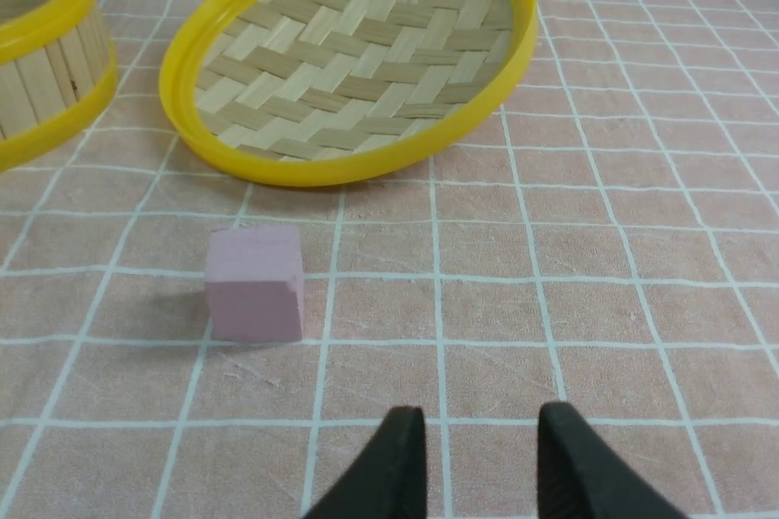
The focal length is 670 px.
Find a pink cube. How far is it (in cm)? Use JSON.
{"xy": [255, 278], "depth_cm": 25.4}
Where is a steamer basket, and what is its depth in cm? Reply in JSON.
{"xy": [321, 90], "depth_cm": 40.5}
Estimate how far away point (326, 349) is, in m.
0.28
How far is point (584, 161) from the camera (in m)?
0.39
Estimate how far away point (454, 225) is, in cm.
34.2
